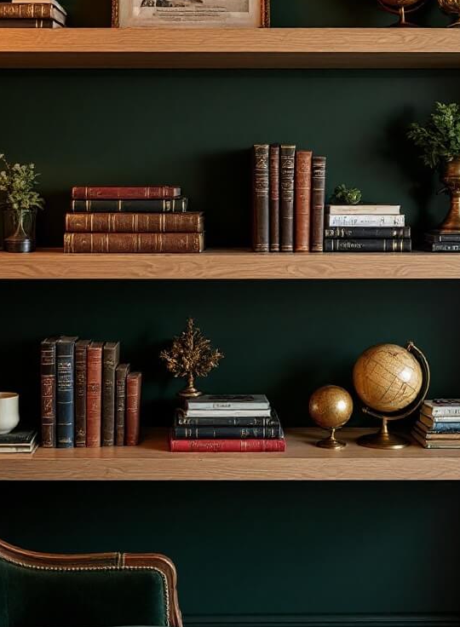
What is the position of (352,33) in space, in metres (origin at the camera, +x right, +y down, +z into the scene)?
(0.31, -0.72, 2.50)

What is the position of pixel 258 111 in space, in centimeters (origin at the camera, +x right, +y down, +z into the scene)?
(8, -59, 283)

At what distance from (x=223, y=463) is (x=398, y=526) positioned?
70 centimetres

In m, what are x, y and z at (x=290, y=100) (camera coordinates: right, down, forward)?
(0.18, -0.62, 2.84)

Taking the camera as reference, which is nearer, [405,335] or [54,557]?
[54,557]

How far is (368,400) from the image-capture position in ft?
8.95

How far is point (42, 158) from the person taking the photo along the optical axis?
9.23ft

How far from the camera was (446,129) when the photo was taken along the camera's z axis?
272 cm

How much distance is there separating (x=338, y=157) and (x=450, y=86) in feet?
1.26

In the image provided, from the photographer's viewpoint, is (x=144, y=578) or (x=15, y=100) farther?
(x=15, y=100)

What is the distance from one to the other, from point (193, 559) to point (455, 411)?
0.87 meters

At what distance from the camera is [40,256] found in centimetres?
249

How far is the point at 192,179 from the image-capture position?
9.32ft

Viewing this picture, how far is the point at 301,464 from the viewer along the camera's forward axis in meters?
2.56

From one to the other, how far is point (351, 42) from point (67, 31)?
2.38ft

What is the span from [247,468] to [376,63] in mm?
1161

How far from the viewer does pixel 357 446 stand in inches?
106

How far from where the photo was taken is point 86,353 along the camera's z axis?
2.59m

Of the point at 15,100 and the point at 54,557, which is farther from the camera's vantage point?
the point at 15,100

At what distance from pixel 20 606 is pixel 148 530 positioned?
2.03 feet

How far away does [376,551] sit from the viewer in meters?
2.95
